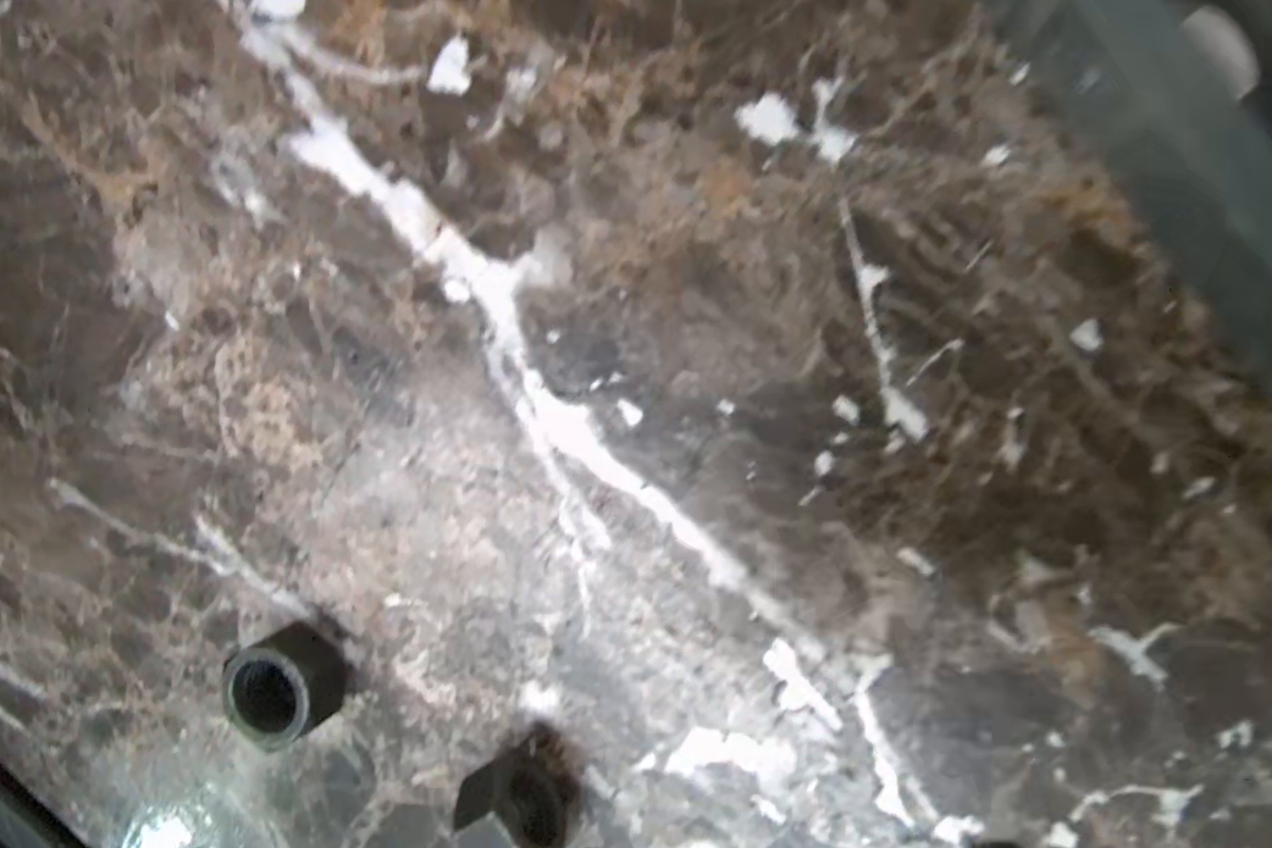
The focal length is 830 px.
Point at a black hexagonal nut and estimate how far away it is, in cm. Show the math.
Pixel: (518, 794)
Endpoints: (457, 837), (577, 781)
Span in the image = √((577 − 457)² + (837 − 781)²) = 132 px
True span ≈ 2.7 cm
Distance = focal length × true span ÷ span in the image = 830 × 2.7 ÷ 132 = 17.0 cm
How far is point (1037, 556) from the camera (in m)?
0.151
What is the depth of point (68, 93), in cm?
17.6
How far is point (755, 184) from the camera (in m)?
0.153
